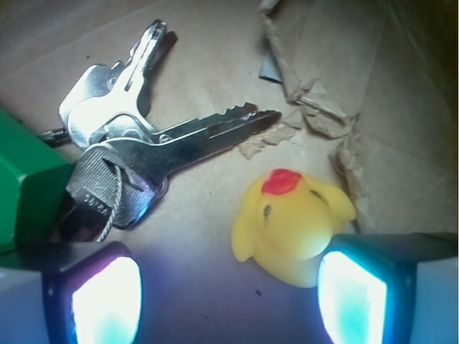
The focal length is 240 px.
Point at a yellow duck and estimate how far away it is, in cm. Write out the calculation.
Position in the image: (290, 226)
Endpoints: (242, 202), (329, 242)
Size in the image = sqrt((329 - 242)**2 + (242 - 202)**2) = 96 px
Actual size ~ 2.8 cm
Distance = focal length * actual size / size in the image = 240 * 2.8 / 96 = 7.0 cm
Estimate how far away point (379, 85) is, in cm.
8.1
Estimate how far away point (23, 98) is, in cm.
8.5
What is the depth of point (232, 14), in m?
0.09
